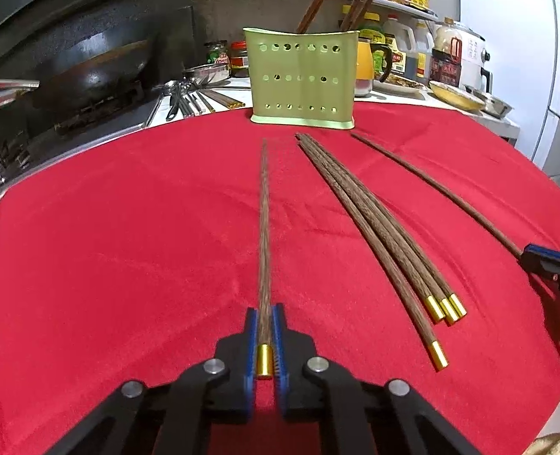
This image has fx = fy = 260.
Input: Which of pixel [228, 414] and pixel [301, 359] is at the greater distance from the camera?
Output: pixel [301, 359]
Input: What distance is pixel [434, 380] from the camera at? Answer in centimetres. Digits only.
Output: 9.8
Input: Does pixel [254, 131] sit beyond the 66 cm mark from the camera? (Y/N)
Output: N
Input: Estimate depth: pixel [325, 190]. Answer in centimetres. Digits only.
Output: 21.4
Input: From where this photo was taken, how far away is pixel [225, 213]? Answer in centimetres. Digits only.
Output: 19.2
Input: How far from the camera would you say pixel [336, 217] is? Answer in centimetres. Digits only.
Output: 18.8
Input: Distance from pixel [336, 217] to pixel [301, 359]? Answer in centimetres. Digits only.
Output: 12.3
